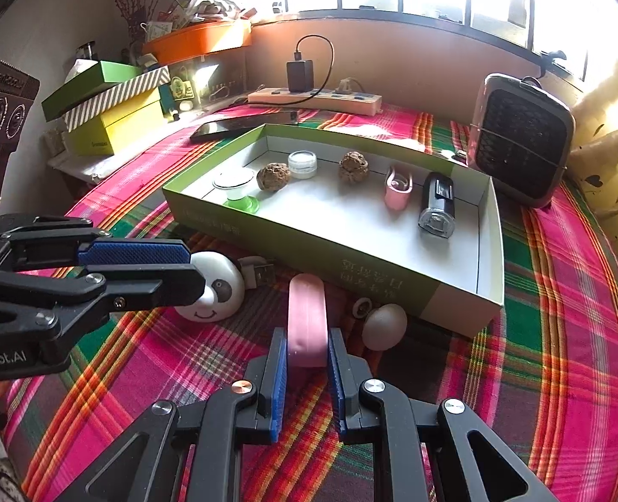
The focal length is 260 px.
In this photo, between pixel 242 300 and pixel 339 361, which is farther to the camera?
pixel 242 300

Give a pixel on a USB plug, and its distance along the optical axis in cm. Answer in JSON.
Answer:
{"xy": [259, 272], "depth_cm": 15.6}

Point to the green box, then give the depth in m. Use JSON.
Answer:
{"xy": [306, 249], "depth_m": 0.145}

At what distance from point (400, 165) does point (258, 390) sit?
223 millimetres

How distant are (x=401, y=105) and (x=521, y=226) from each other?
0.412 meters

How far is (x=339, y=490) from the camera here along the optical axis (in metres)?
0.080

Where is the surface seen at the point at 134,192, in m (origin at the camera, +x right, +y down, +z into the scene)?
(-0.208, -0.075, 0.262)

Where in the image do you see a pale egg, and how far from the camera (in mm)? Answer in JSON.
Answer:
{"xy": [385, 327], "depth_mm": 116}

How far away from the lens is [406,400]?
2.66 inches

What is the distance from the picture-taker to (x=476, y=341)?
0.127m

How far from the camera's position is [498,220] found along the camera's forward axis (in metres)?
0.146

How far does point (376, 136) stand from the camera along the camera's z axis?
32.4 centimetres

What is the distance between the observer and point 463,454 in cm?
4.3

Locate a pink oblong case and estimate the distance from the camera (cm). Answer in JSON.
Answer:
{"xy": [306, 317], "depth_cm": 11.5}

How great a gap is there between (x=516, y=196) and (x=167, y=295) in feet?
1.063

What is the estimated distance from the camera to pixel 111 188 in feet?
0.923

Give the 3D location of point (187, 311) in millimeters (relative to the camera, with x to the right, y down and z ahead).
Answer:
(-68, 33, 134)

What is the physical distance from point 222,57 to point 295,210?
0.547 metres

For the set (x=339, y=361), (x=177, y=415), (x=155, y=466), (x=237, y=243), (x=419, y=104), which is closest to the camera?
(x=155, y=466)

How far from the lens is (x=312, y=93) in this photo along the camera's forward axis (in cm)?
42.1

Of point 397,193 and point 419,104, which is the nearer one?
point 397,193
